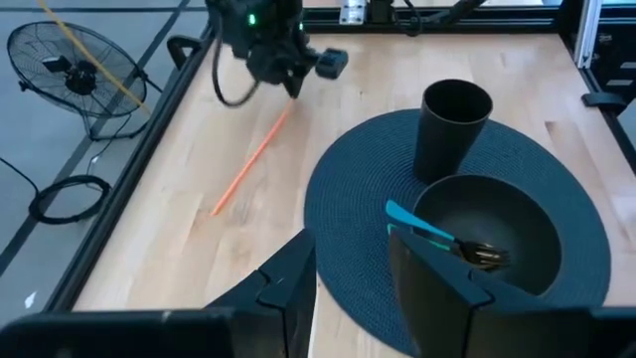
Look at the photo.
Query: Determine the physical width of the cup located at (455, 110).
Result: 6.8 centimetres
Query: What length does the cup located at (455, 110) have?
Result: 13.9 centimetres
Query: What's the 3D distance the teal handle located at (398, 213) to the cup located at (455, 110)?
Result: 16.8 centimetres
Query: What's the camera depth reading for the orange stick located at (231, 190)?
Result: 47.9 centimetres
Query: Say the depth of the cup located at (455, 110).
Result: 40.6 centimetres
